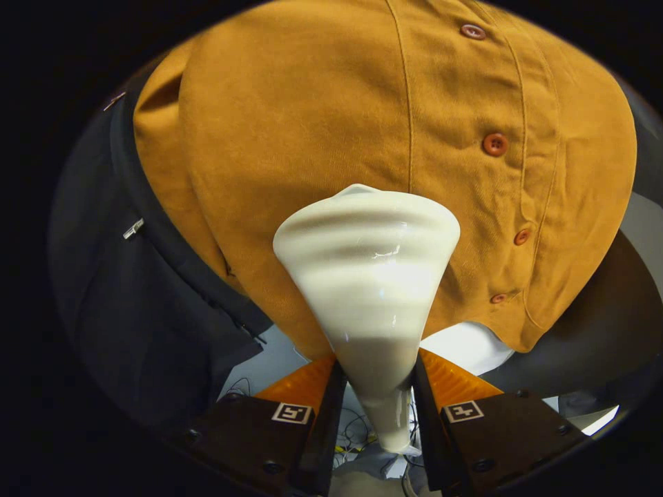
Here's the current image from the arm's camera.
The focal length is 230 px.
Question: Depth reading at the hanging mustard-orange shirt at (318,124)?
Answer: approximately 90 mm

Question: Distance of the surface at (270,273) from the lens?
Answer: approximately 132 mm

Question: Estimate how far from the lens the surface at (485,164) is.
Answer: approximately 89 mm

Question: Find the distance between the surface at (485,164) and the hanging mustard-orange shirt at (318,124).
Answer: approximately 86 mm

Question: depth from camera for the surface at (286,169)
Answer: approximately 103 mm

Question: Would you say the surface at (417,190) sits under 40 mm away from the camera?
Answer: no

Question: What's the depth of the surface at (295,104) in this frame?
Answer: approximately 88 mm

